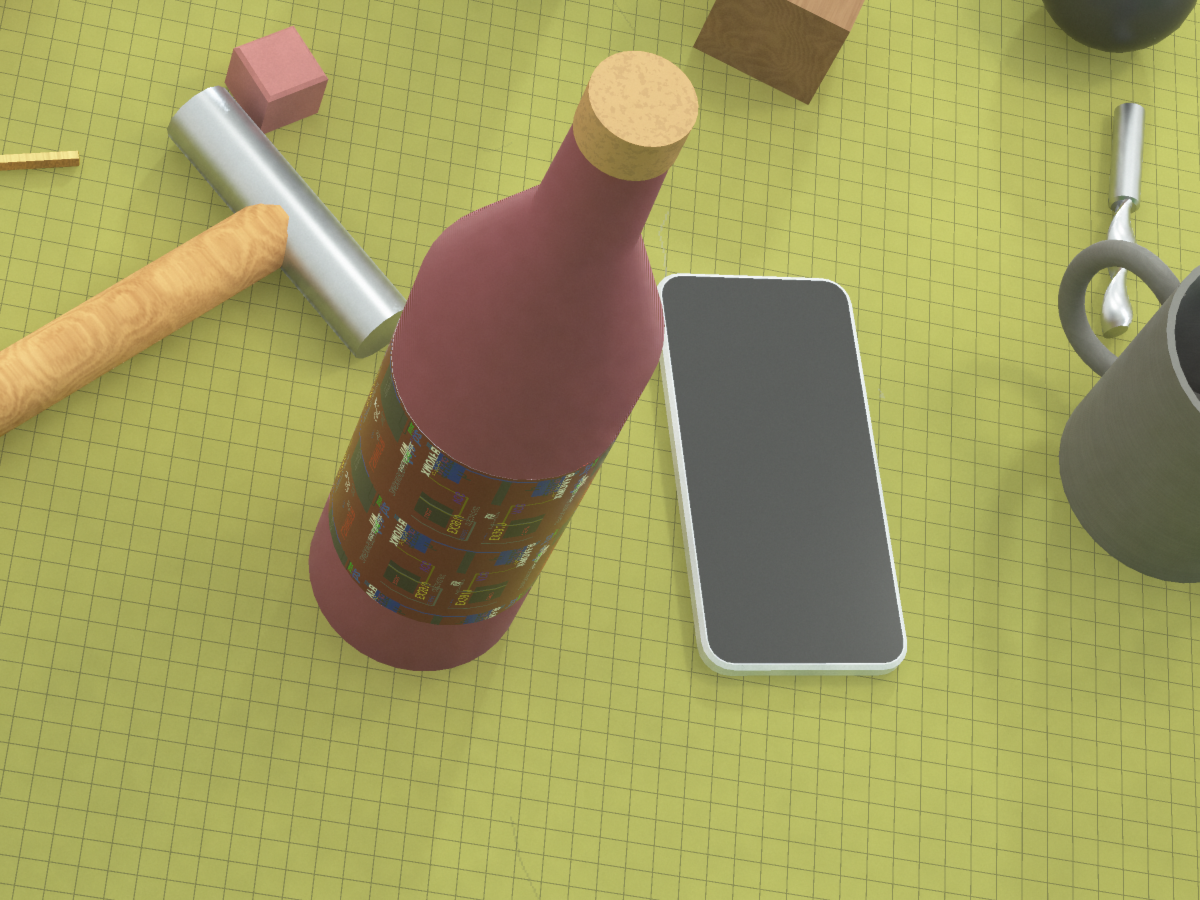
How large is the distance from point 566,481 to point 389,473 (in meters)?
0.059

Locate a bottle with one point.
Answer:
(504, 387)

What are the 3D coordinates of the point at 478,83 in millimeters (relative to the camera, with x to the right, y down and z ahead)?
(-46, -140, 1153)

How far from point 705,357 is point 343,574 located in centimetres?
18.1

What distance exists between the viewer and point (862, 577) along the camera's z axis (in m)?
1.087

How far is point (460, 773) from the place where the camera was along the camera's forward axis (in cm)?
102.2

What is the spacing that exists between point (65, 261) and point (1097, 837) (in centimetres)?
42.0

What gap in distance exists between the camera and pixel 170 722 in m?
1.004

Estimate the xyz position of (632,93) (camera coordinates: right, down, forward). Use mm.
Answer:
(9, -94, 794)

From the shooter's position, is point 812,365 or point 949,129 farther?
point 949,129

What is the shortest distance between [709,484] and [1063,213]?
0.209 m

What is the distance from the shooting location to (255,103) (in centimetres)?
110.6

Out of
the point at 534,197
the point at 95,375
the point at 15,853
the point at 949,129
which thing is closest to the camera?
the point at 534,197

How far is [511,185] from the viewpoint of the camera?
113.6 cm

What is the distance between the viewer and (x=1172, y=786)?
3.578 feet

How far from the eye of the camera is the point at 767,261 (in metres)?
1.150

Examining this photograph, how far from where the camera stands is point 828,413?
111.6 centimetres

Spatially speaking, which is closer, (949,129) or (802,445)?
(802,445)
